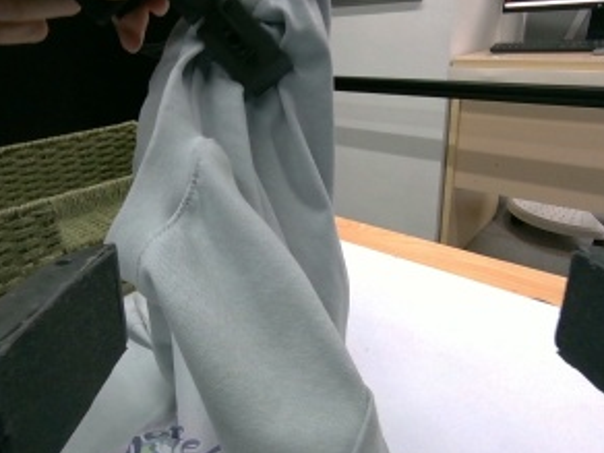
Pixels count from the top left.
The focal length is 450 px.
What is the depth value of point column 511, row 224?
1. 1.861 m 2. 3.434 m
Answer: 1
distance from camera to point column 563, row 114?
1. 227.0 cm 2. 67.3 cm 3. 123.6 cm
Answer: 3
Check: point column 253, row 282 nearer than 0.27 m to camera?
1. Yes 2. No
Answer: 1
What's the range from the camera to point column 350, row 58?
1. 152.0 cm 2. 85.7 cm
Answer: 1
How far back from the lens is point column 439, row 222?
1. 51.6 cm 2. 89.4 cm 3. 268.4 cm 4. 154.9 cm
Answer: 4
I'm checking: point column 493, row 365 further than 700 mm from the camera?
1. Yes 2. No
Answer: 2
